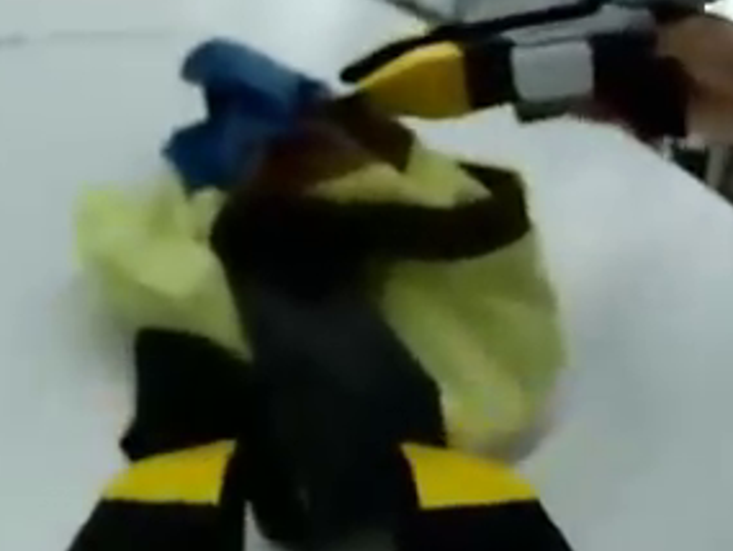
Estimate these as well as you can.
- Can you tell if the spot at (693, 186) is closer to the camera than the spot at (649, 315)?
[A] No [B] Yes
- [A] No
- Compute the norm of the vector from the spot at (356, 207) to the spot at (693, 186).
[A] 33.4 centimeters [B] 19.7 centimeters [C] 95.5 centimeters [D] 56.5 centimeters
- [D] 56.5 centimeters
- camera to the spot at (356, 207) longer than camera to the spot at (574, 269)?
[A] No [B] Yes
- [A] No
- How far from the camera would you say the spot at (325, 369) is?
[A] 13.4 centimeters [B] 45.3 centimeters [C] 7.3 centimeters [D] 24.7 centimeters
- [A] 13.4 centimeters
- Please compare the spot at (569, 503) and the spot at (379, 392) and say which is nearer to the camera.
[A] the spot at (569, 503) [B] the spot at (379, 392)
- [B] the spot at (379, 392)
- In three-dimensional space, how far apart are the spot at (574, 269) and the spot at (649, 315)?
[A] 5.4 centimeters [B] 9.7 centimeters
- [A] 5.4 centimeters
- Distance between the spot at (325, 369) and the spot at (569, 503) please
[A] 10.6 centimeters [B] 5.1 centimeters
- [A] 10.6 centimeters
